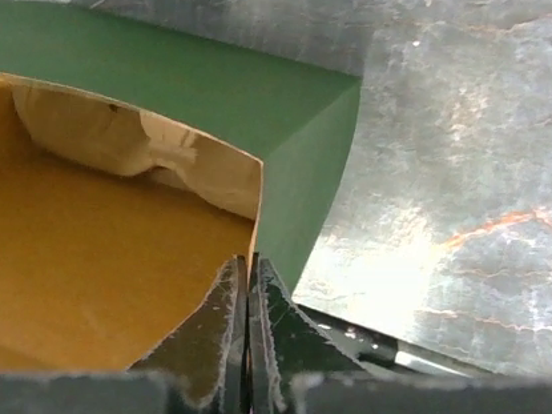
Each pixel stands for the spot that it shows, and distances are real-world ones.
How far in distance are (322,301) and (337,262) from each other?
32 millimetres

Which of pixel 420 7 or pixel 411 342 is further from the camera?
pixel 411 342

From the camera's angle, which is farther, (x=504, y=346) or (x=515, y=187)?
(x=504, y=346)

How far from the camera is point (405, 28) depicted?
0.347 m

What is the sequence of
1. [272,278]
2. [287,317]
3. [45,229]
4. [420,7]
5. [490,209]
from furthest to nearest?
[490,209], [420,7], [45,229], [272,278], [287,317]

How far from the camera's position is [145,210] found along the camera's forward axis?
36.1 cm

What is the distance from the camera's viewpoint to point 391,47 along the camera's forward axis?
352 mm

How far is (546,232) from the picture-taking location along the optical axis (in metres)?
0.365

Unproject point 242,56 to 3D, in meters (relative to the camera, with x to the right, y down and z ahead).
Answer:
(-0.019, -0.087, 0.332)

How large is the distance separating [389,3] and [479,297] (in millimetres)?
199

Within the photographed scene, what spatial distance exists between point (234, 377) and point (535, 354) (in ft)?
1.208

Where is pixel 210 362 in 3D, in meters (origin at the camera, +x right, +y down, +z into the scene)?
(-0.009, 0.022, 0.080)

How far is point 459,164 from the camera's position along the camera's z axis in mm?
364

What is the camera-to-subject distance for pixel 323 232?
0.398 m

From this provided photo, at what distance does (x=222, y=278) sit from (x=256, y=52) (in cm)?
26.6

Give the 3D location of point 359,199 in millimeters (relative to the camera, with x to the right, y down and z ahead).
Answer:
(55, -5, 385)

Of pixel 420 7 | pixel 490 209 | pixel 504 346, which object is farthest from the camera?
pixel 504 346

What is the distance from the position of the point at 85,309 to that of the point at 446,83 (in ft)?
0.799

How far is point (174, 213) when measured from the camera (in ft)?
1.208

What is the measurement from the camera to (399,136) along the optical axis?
36.7 centimetres

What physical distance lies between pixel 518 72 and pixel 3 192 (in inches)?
12.20

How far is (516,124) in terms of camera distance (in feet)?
1.148

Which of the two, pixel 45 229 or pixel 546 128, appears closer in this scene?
pixel 45 229
